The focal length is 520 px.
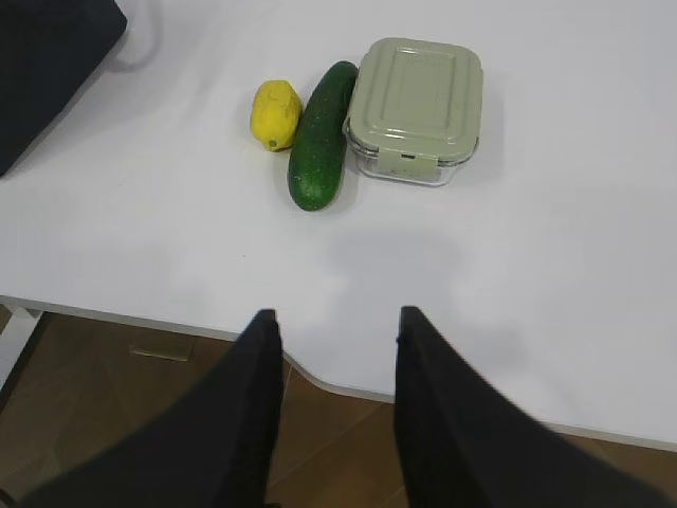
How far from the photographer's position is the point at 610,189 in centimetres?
44.7

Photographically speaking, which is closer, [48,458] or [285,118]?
[285,118]

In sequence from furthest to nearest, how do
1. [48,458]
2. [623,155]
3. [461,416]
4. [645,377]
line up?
[48,458] → [623,155] → [645,377] → [461,416]

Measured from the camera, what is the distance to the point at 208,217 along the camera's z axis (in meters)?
0.43

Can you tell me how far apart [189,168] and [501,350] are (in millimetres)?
296

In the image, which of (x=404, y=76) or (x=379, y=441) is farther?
(x=379, y=441)

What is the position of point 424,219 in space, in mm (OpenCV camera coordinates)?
(69, -13, 427)

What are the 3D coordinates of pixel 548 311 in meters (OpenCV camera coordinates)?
(0.151, 0.056, 0.381)

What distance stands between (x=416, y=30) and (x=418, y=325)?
0.53m

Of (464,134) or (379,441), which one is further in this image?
(379,441)

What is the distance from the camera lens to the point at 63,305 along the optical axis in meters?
0.38

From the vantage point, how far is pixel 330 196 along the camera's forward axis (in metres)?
0.42

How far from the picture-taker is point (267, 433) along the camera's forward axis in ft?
0.33

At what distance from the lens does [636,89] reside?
52.3cm

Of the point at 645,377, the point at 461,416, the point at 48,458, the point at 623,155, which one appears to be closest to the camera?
the point at 461,416

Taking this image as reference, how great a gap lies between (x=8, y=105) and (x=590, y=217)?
480 millimetres

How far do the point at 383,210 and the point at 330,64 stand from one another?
0.20m

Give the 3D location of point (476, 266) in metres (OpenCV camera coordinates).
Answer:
(0.105, 0.024, 0.403)

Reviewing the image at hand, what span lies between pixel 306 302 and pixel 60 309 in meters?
0.18

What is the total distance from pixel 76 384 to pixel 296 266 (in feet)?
3.39

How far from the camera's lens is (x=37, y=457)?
1112 mm

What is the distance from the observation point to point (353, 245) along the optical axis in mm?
412

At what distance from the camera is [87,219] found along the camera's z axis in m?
0.42
